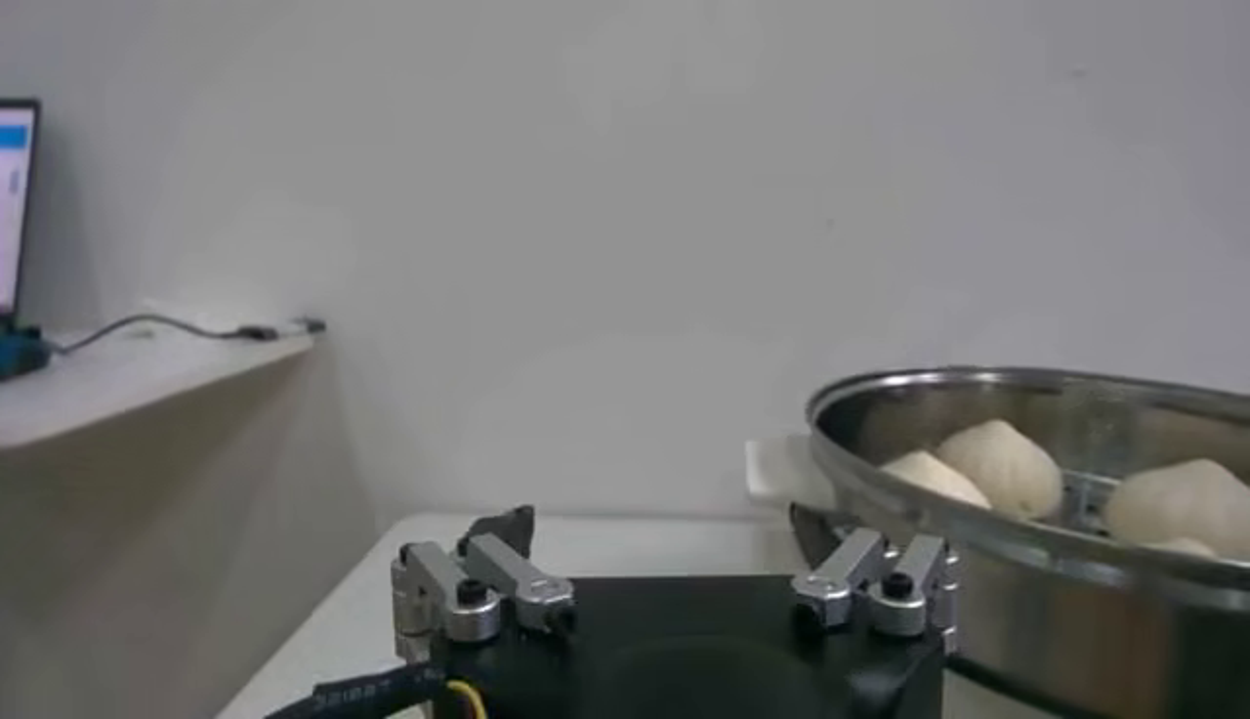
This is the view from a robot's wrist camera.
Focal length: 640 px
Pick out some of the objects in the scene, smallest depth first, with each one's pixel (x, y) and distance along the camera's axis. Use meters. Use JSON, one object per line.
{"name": "metal steamer pot", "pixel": [1063, 616], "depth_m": 0.231}
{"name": "white steamed bun", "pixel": [1200, 501], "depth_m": 0.337}
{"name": "white steamed bun", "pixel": [922, 469], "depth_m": 0.347}
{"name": "white steamed bun", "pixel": [1016, 475], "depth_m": 0.388}
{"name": "black cable", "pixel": [249, 333], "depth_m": 0.657}

